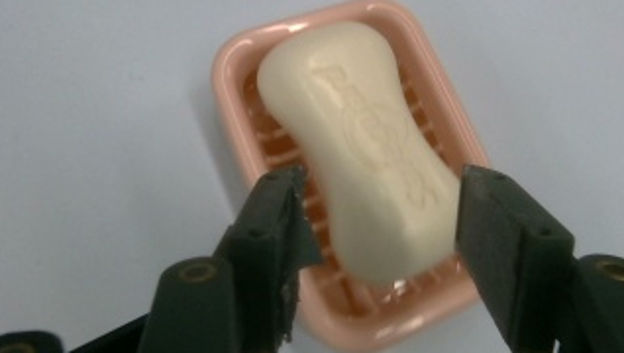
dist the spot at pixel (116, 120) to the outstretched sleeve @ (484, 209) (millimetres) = No outstretched sleeve in view
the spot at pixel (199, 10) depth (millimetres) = 191
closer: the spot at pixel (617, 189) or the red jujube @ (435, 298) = No red jujube visible
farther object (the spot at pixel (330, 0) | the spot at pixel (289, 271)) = spot at pixel (330, 0)
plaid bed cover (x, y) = Not in this picture
